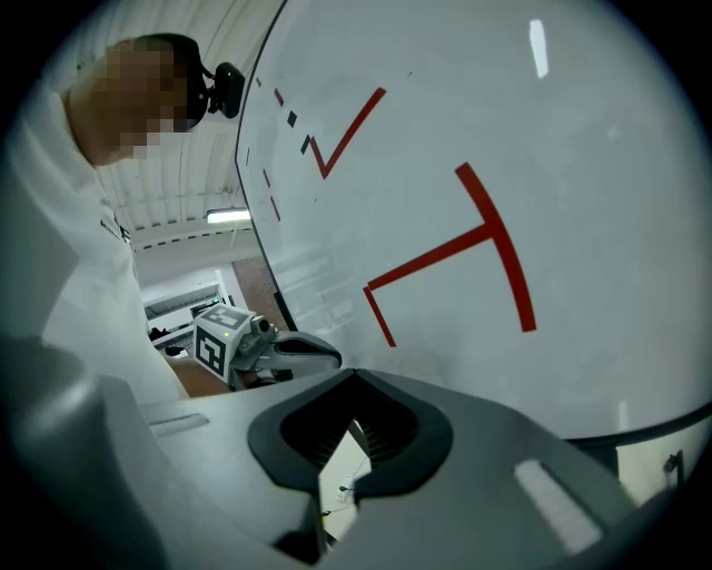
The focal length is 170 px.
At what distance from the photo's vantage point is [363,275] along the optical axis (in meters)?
0.194

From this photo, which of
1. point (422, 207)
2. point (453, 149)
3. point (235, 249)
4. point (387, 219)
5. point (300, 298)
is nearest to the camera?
point (453, 149)

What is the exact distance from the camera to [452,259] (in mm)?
116

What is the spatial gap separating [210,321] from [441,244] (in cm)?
26.0

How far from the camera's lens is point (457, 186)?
9.5 cm

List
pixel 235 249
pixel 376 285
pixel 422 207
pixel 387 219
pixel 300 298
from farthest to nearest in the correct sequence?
pixel 235 249
pixel 300 298
pixel 376 285
pixel 387 219
pixel 422 207

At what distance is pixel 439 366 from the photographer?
0.507 ft

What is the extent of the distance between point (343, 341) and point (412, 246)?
0.699ft

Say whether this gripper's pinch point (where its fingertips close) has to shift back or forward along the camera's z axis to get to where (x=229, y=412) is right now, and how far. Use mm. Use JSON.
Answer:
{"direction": "back", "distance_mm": 65}

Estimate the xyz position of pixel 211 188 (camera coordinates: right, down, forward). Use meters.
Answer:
(-1.765, -1.168, 1.503)

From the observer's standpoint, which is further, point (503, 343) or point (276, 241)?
point (276, 241)

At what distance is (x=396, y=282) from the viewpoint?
16.2 cm

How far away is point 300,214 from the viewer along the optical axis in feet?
0.823

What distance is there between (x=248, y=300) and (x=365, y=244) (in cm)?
619.8

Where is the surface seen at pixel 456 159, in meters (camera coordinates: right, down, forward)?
(0.067, -0.084, 0.088)

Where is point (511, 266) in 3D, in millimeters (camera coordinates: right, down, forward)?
(101, -12, 87)

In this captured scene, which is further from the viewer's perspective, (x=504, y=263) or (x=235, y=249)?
(x=235, y=249)

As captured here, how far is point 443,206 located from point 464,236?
0.026m

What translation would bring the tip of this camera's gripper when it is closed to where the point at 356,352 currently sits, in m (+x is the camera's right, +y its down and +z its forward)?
(0.006, 0.059, 0.160)

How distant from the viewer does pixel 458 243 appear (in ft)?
0.356

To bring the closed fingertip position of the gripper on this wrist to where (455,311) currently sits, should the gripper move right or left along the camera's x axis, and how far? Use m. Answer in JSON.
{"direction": "right", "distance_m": 0.088}

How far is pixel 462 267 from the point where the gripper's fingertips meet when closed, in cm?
10.7

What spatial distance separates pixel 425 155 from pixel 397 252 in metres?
0.083

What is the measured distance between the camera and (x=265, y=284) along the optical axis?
4.229 meters

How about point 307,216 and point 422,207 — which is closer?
point 422,207

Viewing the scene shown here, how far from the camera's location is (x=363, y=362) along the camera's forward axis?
0.859 feet

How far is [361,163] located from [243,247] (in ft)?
10.205
